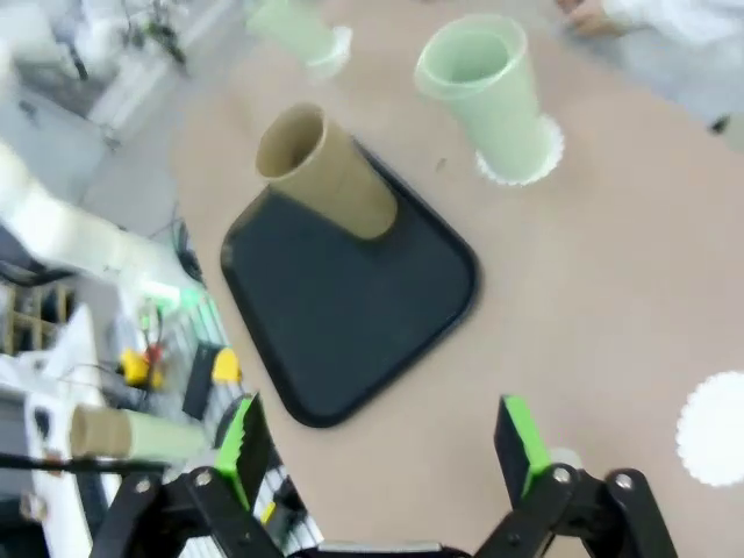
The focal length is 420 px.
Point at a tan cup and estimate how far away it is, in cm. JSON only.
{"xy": [336, 179], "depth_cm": 36.7}
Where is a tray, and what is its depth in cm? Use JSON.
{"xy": [336, 315], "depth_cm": 46.6}
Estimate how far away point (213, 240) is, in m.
0.63
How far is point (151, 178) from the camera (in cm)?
265.5
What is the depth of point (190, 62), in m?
3.11
